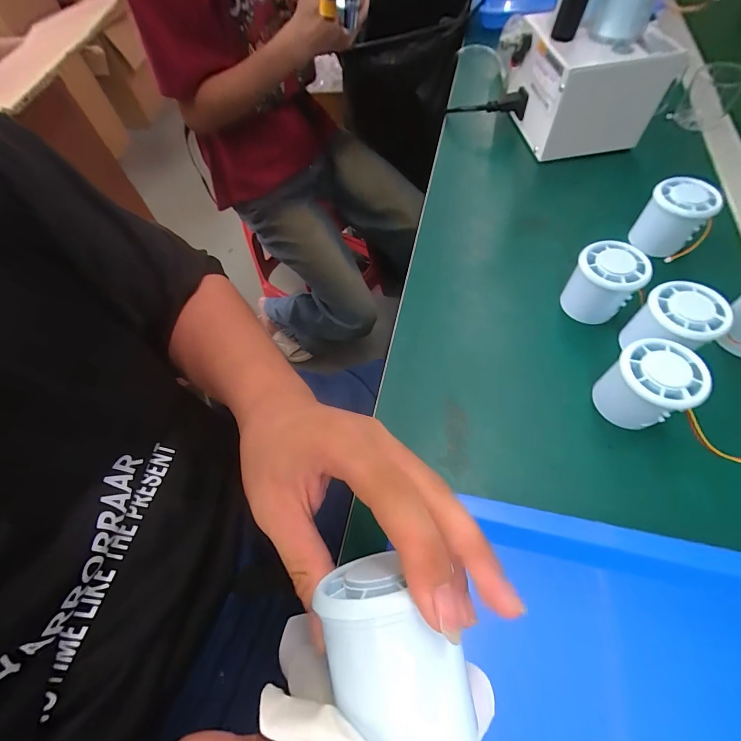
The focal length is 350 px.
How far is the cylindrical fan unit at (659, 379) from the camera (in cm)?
27.8
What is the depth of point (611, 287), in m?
0.304
